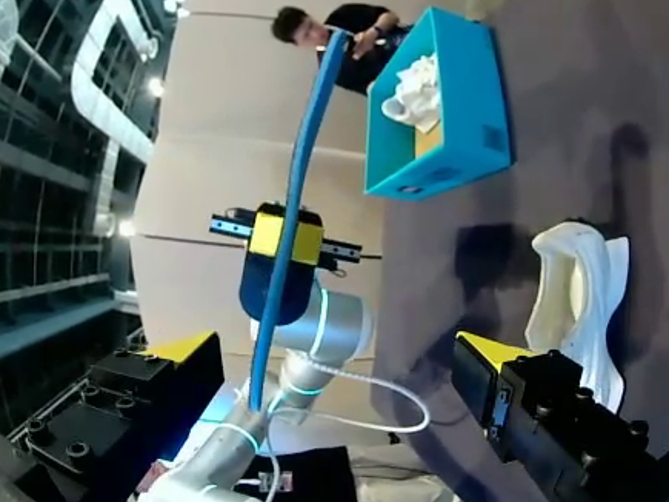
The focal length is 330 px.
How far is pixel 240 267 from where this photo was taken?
67.68 inches

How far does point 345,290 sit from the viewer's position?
178.2 centimetres

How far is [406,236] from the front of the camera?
0.864 metres

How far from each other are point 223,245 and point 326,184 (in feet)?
2.283

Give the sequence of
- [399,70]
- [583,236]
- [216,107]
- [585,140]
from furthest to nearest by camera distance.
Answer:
1. [216,107]
2. [399,70]
3. [585,140]
4. [583,236]

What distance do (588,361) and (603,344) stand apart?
43 millimetres

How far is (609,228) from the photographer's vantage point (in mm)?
285

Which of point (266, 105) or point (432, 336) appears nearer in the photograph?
point (432, 336)

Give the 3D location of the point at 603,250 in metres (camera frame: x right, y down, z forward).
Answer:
(0.286, 0.008, 0.258)

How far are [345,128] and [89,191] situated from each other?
16.383ft

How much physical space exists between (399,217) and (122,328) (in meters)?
6.374

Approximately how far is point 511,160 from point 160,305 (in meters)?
1.895

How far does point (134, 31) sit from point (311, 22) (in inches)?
180.24

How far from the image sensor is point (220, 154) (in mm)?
1761

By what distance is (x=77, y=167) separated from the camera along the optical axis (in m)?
3.906

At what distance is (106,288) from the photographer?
504.6cm

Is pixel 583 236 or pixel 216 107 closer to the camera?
pixel 583 236

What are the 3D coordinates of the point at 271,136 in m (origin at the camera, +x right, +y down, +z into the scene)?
(-0.386, -0.690, 1.857)

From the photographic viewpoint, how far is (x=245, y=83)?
5.618 feet

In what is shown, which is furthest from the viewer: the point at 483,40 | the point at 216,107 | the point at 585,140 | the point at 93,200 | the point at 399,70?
the point at 93,200

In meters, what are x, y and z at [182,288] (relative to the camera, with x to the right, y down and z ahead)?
(-0.867, 0.230, 1.706)

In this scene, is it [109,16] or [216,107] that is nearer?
[216,107]

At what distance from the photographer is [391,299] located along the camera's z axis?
3.082ft
